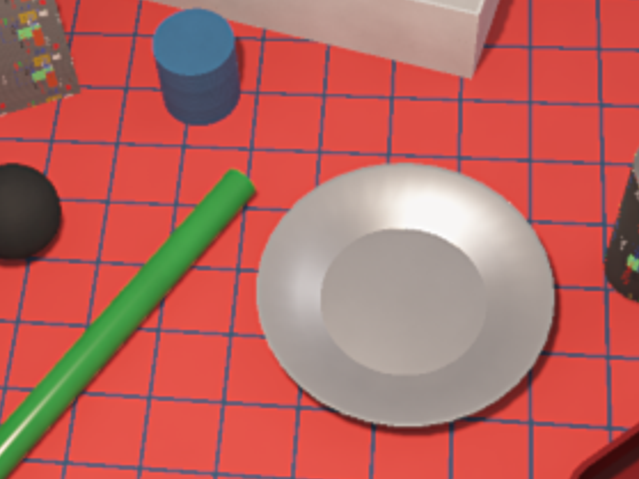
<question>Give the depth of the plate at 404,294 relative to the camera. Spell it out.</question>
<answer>thirty-nine inches</answer>
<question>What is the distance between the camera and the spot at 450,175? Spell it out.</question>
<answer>forty inches</answer>
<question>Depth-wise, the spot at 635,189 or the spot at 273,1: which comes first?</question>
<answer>the spot at 635,189</answer>
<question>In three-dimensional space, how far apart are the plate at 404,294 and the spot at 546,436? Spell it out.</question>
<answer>five inches</answer>
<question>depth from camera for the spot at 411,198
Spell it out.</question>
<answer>forty inches</answer>
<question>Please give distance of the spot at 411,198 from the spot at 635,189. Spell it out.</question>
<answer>seven inches</answer>
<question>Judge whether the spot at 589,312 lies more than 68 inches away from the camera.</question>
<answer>no</answer>
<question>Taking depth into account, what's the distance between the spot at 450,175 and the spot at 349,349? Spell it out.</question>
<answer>six inches</answer>
